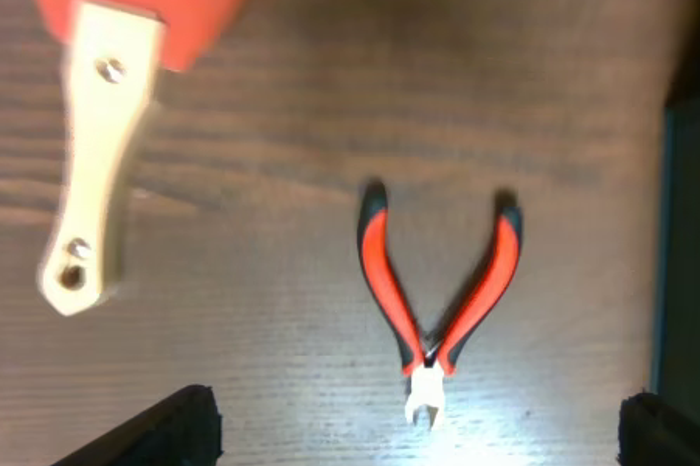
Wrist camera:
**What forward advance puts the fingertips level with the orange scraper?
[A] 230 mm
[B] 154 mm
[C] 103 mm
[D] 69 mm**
B

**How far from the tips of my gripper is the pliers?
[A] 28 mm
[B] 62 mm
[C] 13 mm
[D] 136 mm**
D

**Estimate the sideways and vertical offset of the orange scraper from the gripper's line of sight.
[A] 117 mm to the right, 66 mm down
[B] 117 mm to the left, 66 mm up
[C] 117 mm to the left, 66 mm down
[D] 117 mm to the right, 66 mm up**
B

